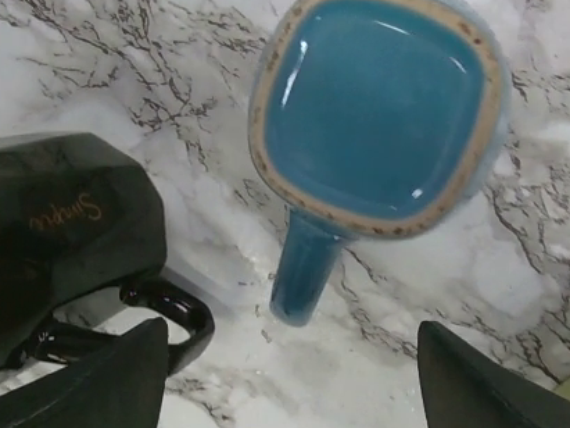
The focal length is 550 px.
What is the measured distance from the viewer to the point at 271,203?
23.2cm

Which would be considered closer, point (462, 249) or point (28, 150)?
point (28, 150)

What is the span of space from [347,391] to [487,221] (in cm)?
9.7

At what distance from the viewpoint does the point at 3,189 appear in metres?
0.168

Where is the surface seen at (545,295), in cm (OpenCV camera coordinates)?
(10.7, 3.3, 21.5)

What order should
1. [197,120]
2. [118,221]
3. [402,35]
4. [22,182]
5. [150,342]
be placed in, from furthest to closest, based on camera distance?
[197,120] > [118,221] > [22,182] > [150,342] > [402,35]

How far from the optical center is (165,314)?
0.723ft

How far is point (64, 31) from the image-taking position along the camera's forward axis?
0.778ft

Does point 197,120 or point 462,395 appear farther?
point 197,120

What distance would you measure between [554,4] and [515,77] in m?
0.027

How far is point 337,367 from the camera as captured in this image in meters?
0.238

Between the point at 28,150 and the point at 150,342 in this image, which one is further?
the point at 28,150

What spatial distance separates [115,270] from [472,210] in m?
0.141

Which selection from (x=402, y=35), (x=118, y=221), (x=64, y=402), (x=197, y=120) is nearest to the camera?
(x=64, y=402)

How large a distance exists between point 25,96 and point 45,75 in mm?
13

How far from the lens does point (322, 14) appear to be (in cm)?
11.3

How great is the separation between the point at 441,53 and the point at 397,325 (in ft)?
0.475

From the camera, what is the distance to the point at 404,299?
0.227 meters

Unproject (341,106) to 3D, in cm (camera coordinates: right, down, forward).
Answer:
(1.2, -2.2, 11.6)

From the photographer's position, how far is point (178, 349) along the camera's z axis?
0.199 meters

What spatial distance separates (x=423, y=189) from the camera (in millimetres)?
116

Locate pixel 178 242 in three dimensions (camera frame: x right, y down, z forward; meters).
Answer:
(-0.047, 0.013, 0.243)

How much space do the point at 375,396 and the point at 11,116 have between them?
203 mm
